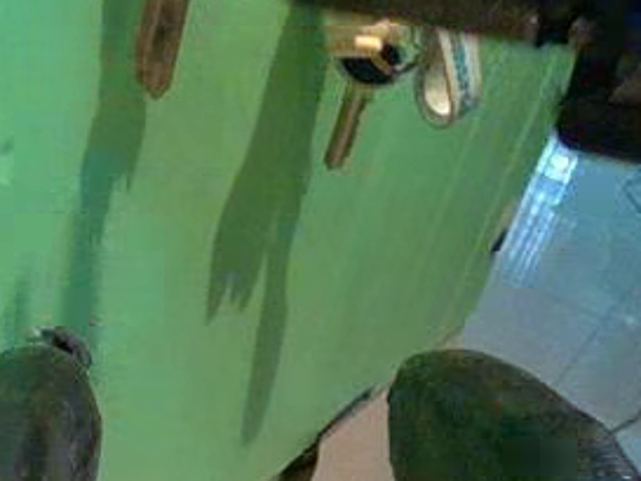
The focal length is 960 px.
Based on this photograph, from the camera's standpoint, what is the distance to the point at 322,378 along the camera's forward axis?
0.460 metres

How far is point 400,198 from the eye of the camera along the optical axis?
44.2 cm

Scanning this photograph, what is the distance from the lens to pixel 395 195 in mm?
433

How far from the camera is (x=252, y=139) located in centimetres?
29.5

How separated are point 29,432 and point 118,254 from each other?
187 mm

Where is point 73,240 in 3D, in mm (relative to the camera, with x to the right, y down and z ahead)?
(-62, 0, 235)

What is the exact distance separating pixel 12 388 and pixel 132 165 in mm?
170

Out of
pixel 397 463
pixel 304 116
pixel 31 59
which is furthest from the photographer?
pixel 304 116

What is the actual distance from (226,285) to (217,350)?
0.094 feet

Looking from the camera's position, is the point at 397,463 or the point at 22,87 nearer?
the point at 397,463

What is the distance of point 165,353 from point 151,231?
5.5 cm

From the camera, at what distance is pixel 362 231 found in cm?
41.7

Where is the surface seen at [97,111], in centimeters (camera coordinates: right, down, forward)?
(-5.3, -3.0, 22.2)

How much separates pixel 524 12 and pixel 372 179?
23.9 centimetres

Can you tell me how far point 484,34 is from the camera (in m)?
0.166

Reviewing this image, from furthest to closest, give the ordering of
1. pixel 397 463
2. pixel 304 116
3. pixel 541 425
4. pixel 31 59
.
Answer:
pixel 304 116, pixel 31 59, pixel 397 463, pixel 541 425

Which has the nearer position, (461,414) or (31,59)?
(461,414)

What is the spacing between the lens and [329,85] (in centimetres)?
32.8

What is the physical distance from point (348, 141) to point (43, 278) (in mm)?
132

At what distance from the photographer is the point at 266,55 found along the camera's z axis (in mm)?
280

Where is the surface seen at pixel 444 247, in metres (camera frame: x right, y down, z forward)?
(0.068, 0.005, 0.550)

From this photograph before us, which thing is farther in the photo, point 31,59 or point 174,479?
point 174,479

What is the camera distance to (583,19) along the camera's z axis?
0.156 m
